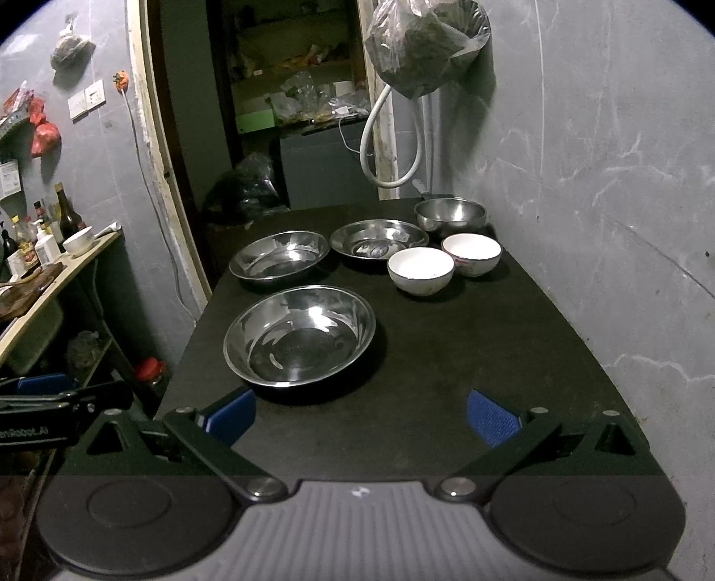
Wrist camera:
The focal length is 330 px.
Locate a large steel plate with one point. Write skip for anything that's not in the picture. (299, 342)
Less than 360 centimetres between the lens and the surface at (289, 59)? (Y/N) Y
Is a black table in the frame? (Y/N) Y
